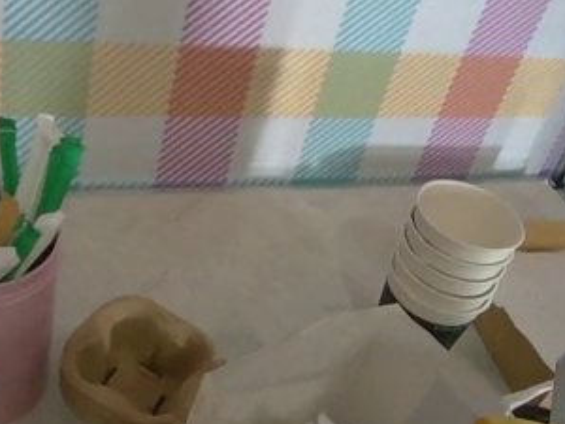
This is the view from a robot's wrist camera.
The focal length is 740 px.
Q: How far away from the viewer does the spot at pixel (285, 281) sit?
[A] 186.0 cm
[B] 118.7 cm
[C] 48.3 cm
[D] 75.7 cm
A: [D] 75.7 cm
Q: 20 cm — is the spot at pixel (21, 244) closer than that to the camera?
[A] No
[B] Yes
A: [A] No
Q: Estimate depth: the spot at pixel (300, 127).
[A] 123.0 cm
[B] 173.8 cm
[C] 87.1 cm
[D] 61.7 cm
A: [C] 87.1 cm
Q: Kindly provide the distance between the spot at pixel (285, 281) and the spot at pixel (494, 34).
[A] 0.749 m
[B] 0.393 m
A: [B] 0.393 m
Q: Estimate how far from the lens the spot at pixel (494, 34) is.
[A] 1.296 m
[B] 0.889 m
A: [B] 0.889 m
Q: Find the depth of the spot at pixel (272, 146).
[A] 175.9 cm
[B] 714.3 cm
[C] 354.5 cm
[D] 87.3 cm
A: [D] 87.3 cm
